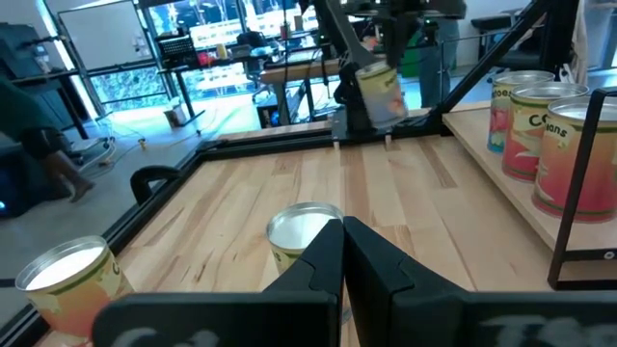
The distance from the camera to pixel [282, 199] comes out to 0.505 metres.
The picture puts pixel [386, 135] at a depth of 0.640 metres.
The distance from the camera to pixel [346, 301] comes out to 0.286 metres.
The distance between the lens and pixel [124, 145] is 3.914 metres.
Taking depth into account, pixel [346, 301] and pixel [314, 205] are 0.092 metres apart.
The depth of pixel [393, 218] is 0.413 metres.
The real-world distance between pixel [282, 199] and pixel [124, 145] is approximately 4.140 metres.
